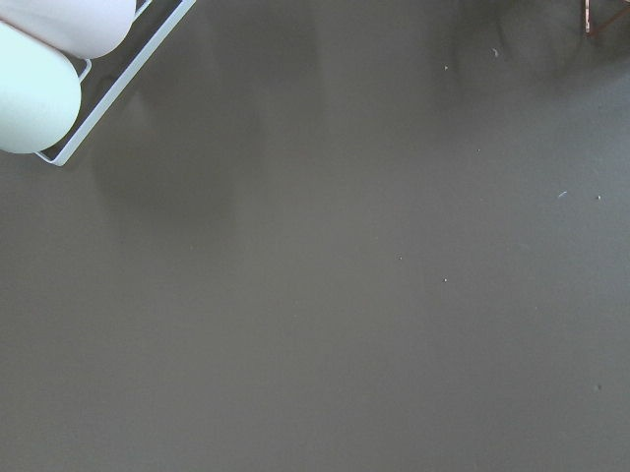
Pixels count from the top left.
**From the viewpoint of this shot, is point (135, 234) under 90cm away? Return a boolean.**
true

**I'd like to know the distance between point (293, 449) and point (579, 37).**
43.2cm

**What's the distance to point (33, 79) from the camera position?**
26.9cm

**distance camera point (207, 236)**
38.3cm

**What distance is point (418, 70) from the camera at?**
39.4cm

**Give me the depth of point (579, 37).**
40.1cm

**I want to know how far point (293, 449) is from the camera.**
37.8cm

